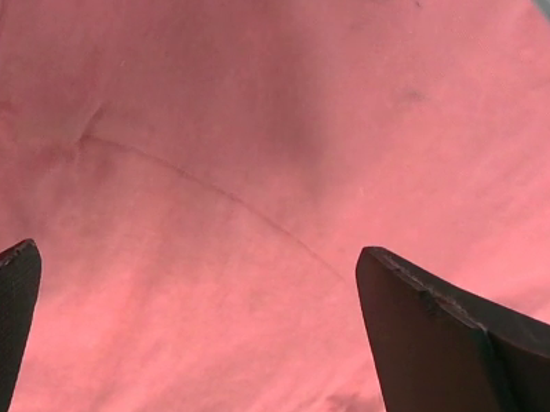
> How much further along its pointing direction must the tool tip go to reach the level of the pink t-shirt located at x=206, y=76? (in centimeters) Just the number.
4.6
